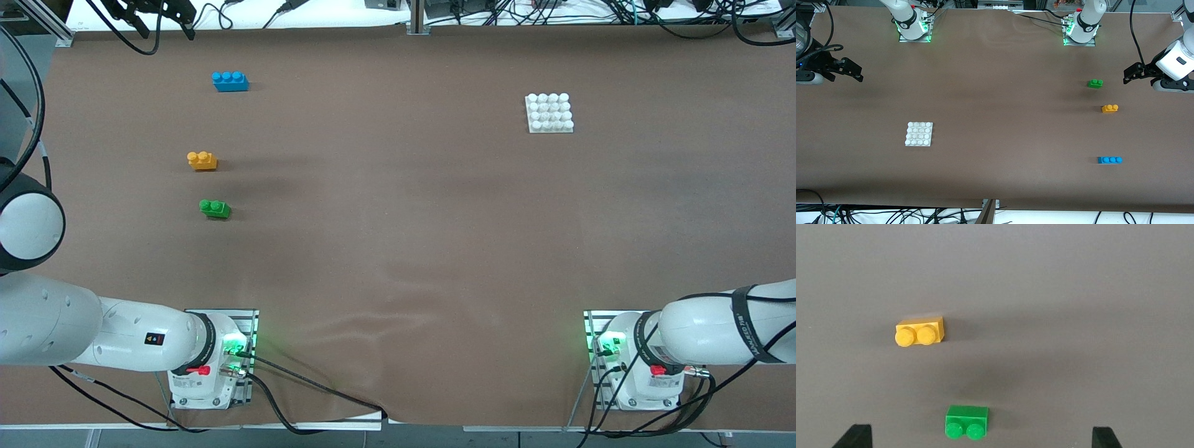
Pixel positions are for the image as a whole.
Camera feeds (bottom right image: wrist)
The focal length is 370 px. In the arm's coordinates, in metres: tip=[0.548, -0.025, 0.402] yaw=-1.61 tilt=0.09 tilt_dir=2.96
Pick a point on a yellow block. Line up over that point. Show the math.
Yellow block: pixel (921, 332)
Where the gripper would land: (1004, 286)
Offset right in the picture: about -0.119 m
Offset up in the picture: about -0.058 m
Picture right, in the arm's axes = (cos(yaw), sin(yaw)) = (cos(-1.61), sin(-1.61)) = (-0.039, -0.999)
Picture up, in the arm's axes = (-sin(yaw), cos(yaw)) = (0.999, -0.039)
Move = offset right * picture right + offset up * picture up = -0.119 * (-0.039, -0.999) + (-0.058) * (0.999, -0.039) = (-0.053, 0.121) m
Goal = tip + move = (0.548, -0.025) + (-0.053, 0.121) = (0.495, 0.096) m
Distance to move = sqrt((-0.053)^2 + 0.121^2) = 0.132 m
Already lined up (within 0.02 m)? 0.132 >= 0.02, so no
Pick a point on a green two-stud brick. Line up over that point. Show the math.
Green two-stud brick: pixel (966, 422)
Where the gripper would land: (1004, 286)
Offset right in the picture: about -0.060 m
Offset up in the picture: about -0.203 m
Picture right, in the arm's axes = (cos(yaw), sin(yaw)) = (cos(-1.61), sin(-1.61)) = (-0.039, -0.999)
Picture up, in the arm's axes = (-sin(yaw), cos(yaw)) = (0.999, -0.039)
Move = offset right * picture right + offset up * picture up = -0.060 * (-0.039, -0.999) + (-0.203) * (0.999, -0.039) = (-0.200, 0.068) m
Goal = tip + move = (0.548, -0.025) + (-0.200, 0.068) = (0.348, 0.043) m
Distance to move = sqrt((-0.200)^2 + 0.068^2) = 0.211 m
Already lined up (within 0.02 m)? 0.211 >= 0.02, so no
